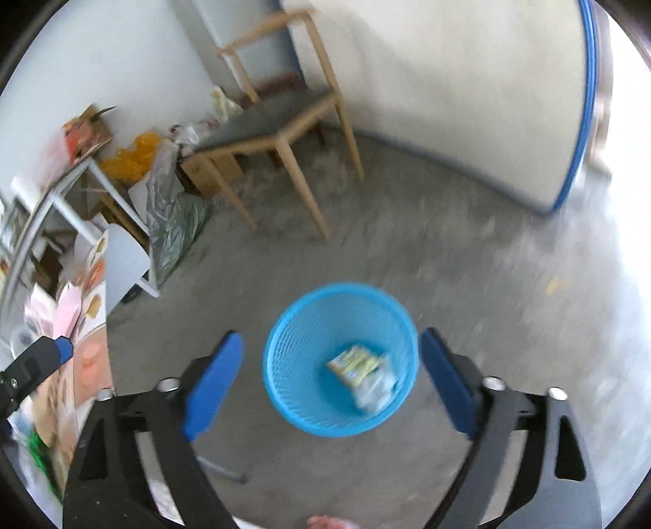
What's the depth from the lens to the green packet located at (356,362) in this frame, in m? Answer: It's 0.496 m away.
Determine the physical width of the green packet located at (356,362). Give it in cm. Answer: Around 8.4 cm across.
